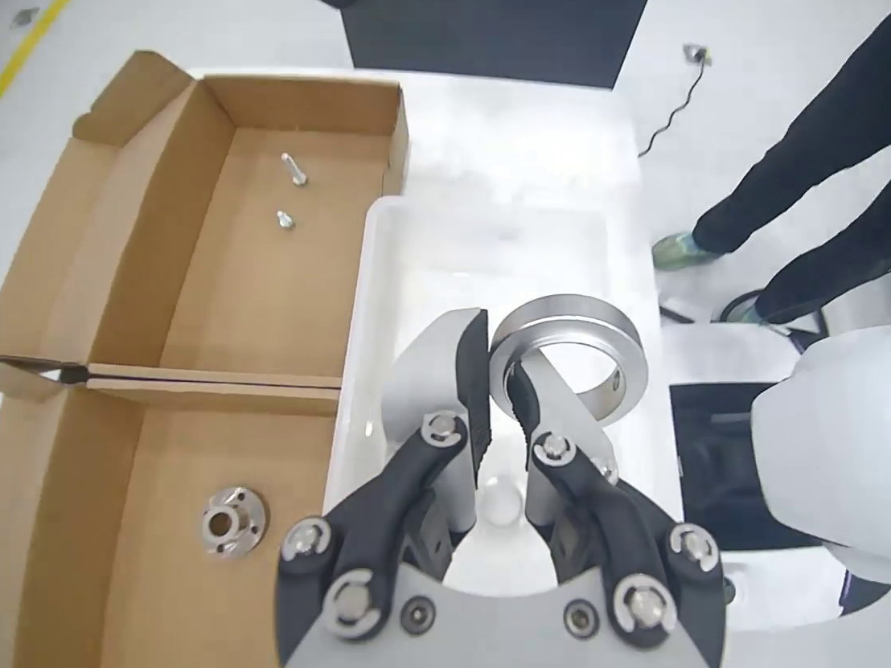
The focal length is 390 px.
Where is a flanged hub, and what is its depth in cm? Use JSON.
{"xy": [234, 521], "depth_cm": 29.7}
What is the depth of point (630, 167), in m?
0.466
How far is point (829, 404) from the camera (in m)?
0.323
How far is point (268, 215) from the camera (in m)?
0.404
